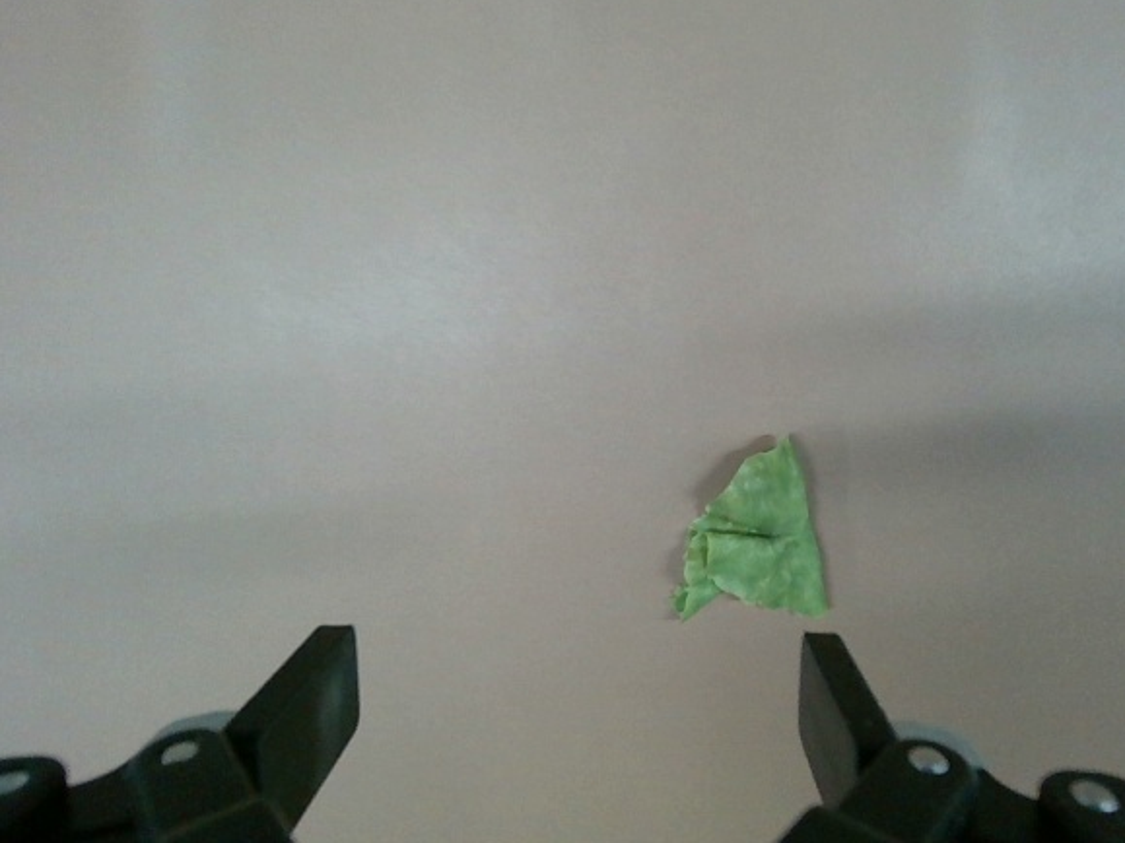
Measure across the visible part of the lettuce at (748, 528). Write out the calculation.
True span: about 7.6 cm
Edges: (689, 529), (815, 527)
Span in the image = sqrt((815 - 689)^2 + (529 - 527)^2) = 126 px
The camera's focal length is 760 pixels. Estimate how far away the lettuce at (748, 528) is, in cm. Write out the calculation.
Depth = focal length * true span / span in the image = 760 * 7.6 / 126 = 45.8 cm
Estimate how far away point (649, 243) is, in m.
0.451
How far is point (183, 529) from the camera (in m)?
0.485
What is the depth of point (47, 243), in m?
0.472
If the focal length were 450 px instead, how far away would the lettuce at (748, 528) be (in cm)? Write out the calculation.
Depth = focal length * true span / span in the image = 450 * 7.6 / 126 = 27.1 cm
